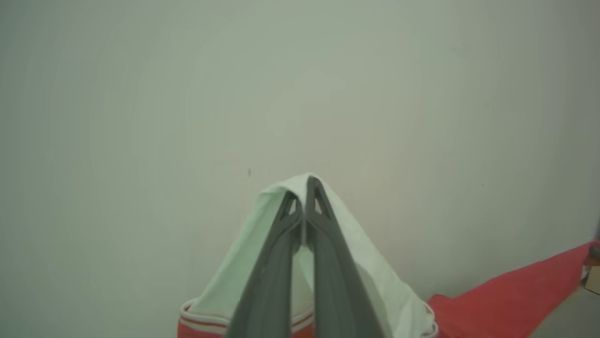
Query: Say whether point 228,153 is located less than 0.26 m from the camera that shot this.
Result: no
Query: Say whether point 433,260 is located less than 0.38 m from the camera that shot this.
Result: no
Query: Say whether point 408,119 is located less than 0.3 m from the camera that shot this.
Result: no
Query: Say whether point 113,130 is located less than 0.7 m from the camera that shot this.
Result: yes
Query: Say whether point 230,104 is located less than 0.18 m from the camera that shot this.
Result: no
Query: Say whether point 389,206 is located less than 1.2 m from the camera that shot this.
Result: yes
